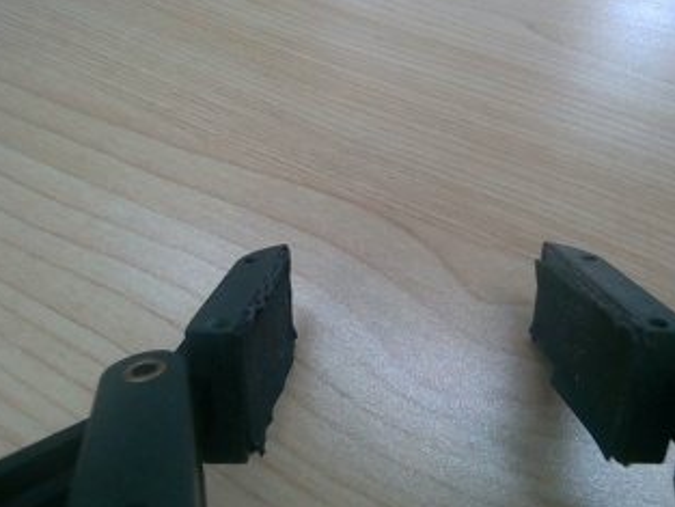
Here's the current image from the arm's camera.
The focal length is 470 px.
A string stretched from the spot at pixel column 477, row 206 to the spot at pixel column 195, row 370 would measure 89 mm.
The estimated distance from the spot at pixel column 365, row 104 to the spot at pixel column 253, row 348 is 103 mm.
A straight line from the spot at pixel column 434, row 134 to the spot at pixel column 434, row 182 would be 19 mm long.
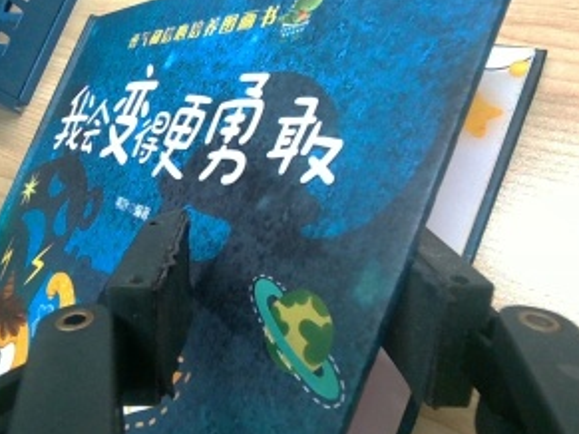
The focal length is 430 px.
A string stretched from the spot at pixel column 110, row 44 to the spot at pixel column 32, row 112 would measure 71 mm.
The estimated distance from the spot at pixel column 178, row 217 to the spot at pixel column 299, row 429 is 51 mm.
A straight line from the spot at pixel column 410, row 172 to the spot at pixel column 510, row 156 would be 68 mm long.
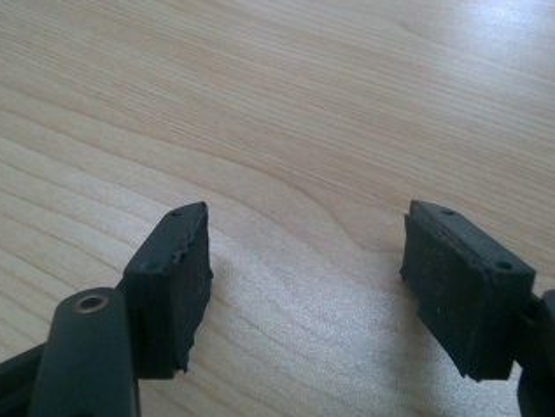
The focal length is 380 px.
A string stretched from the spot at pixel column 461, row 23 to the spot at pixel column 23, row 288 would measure 200 mm.
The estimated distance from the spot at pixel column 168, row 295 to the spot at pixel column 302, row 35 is 141 mm.
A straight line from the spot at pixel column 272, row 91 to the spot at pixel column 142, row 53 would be 64 mm long.
